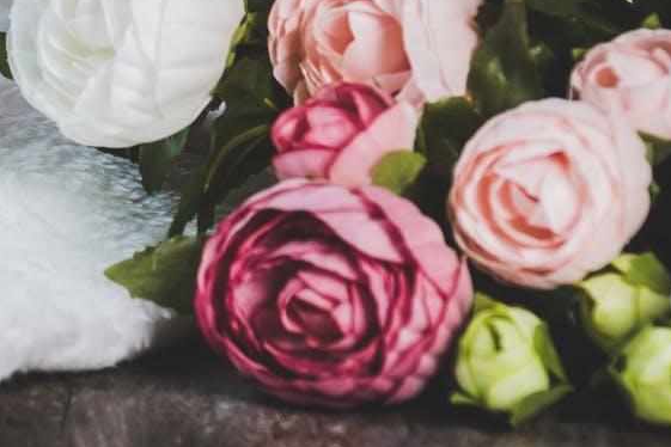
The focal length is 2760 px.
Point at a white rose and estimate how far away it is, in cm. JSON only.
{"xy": [120, 11], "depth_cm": 55.0}
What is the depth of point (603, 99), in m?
0.517
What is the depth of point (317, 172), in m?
0.522
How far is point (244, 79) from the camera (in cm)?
56.0
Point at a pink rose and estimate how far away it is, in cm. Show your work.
Pixel: (331, 294)
Edges: (200, 274), (467, 311)
Size in the image = √((467 − 200)² + (311 − 274)²) = 270 px
Physical size ≈ 5.0 cm
Depth = focal length × physical size / size in the image = 2760 × 5.0 / 270 = 51.1 cm
